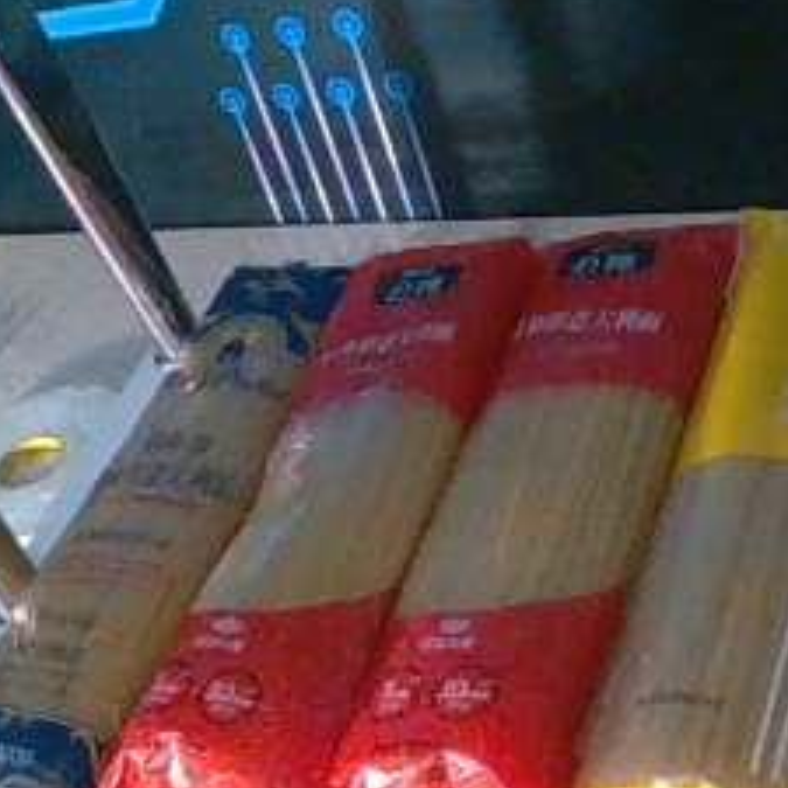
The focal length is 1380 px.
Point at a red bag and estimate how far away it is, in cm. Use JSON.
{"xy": [457, 754], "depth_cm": 39.3}
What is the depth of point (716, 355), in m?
0.498
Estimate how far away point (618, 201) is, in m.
0.727
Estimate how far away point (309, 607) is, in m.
0.454
